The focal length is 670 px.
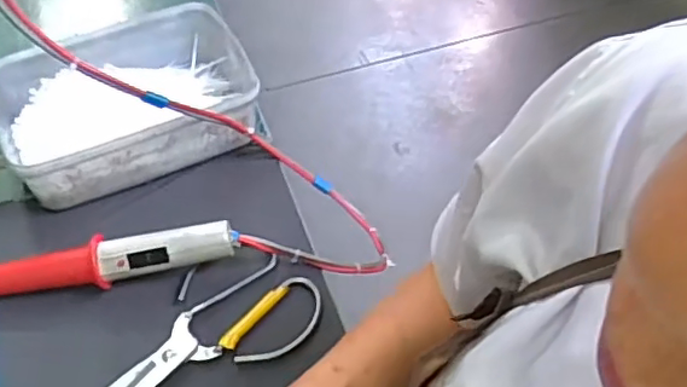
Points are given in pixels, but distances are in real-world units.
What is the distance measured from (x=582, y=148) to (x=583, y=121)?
1.1cm

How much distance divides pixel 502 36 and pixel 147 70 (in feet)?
4.886

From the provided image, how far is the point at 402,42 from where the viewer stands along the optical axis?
1.989 meters

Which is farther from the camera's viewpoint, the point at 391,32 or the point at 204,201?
the point at 391,32

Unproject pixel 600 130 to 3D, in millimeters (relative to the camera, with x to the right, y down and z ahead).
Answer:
(96, -23, 256)

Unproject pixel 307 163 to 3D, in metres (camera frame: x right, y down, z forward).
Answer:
(-0.090, -0.072, 1.664)

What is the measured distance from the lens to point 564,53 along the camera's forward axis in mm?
2006

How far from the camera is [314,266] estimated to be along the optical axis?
56.9cm

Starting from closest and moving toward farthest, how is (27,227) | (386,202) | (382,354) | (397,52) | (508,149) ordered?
(508,149)
(382,354)
(27,227)
(386,202)
(397,52)

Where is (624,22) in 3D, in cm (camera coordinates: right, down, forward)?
(86.7, -52.4, 214.7)

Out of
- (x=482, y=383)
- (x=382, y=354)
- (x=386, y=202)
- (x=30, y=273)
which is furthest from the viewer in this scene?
(x=386, y=202)

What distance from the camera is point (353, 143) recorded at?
169.8cm

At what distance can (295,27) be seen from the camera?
208.3 centimetres

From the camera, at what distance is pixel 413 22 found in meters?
2.086

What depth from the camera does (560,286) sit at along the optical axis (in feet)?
0.893

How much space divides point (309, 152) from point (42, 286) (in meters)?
1.148

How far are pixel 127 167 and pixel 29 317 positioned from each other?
15.0 cm

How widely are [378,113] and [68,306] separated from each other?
1.316 metres

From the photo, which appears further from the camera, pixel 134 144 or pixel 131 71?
pixel 131 71

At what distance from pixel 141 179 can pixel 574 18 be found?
176.8cm

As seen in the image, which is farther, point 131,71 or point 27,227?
point 131,71

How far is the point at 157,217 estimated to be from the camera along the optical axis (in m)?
0.627

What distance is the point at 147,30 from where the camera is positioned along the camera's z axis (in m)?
0.682
